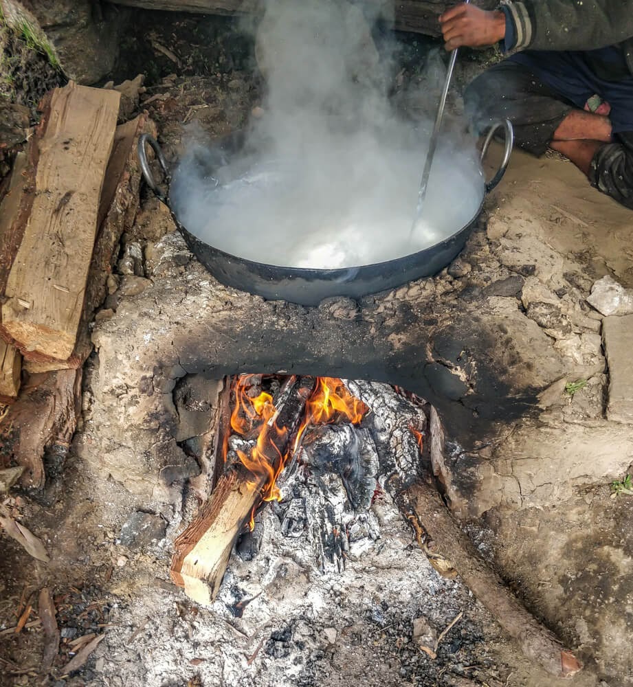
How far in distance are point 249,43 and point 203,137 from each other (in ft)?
4.48

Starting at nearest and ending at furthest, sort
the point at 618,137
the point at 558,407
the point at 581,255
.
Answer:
the point at 558,407 < the point at 581,255 < the point at 618,137

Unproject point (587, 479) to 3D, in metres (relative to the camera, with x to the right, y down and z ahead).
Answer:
(1.04, 0.52, 2.05)

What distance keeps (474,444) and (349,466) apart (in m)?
0.57

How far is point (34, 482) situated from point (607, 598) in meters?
2.23

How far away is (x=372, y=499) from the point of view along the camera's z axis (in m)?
2.33

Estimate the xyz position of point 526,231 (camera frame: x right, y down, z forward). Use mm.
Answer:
(906, -484, 2305)

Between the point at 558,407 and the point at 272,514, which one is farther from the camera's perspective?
the point at 272,514

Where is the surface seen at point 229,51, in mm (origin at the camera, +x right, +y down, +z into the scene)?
(-613, -2064, 3783)

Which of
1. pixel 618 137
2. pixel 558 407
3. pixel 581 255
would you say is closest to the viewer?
pixel 558 407

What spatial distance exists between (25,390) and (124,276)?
2.00 feet

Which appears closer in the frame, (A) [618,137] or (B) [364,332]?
(B) [364,332]

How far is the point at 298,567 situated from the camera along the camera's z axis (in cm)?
216

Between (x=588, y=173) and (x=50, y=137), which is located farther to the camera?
(x=588, y=173)

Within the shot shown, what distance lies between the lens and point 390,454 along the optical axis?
2.40m

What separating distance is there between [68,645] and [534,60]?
357cm

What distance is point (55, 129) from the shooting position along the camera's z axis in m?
2.40

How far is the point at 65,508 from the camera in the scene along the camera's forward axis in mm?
2229

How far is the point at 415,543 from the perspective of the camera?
2223mm

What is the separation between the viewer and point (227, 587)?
2.12 m

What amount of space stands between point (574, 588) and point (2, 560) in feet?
7.31

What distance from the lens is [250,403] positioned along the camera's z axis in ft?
8.20

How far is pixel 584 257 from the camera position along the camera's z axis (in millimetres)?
2254
